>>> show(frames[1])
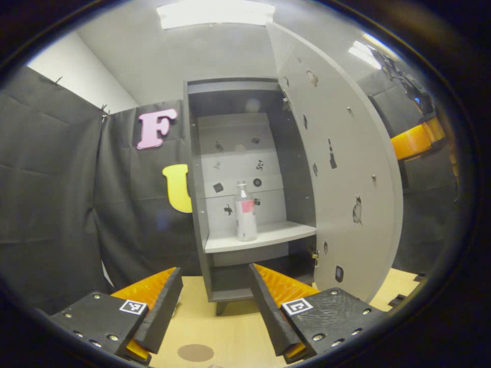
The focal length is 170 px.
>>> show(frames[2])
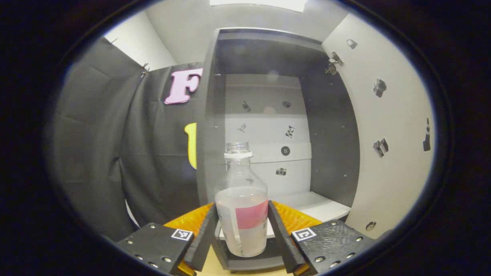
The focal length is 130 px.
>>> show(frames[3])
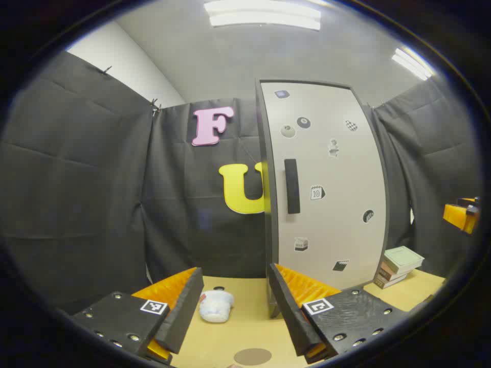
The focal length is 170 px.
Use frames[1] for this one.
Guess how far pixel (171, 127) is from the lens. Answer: about 1057mm
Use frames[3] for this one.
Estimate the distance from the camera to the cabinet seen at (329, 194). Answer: about 394mm
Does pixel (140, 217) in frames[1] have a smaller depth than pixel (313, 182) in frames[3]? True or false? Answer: false
